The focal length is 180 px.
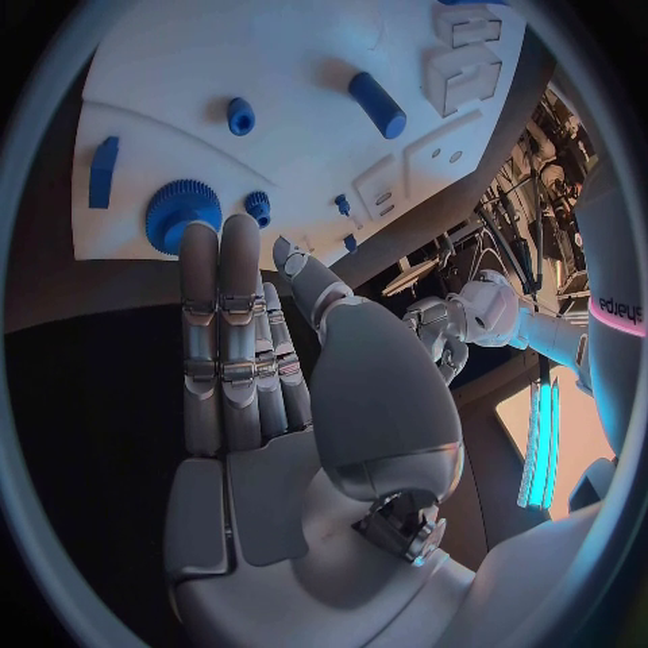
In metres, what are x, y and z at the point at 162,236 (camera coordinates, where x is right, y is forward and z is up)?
(-0.120, 0.104, 0.053)

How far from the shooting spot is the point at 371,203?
22.0cm

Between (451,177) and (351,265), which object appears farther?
(351,265)

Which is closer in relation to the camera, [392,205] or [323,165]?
[323,165]

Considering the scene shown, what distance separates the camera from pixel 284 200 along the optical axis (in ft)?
0.538

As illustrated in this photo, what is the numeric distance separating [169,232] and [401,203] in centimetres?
30.6

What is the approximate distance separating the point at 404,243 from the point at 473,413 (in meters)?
2.437

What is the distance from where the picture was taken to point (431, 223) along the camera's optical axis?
424 mm

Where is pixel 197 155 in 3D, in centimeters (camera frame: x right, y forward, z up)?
(-7.7, 8.2, 8.5)

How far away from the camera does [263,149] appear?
0.095m

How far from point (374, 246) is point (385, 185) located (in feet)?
0.739

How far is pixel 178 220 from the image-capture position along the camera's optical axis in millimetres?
99

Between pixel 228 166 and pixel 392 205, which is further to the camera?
pixel 392 205

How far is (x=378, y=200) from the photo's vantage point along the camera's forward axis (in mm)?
219

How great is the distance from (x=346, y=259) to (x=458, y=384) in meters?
3.167

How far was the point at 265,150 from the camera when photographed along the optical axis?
97mm

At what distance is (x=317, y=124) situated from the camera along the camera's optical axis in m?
0.096

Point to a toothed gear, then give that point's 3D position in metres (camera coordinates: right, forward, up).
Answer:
[182,209], at (-0.098, 0.100, 0.065)
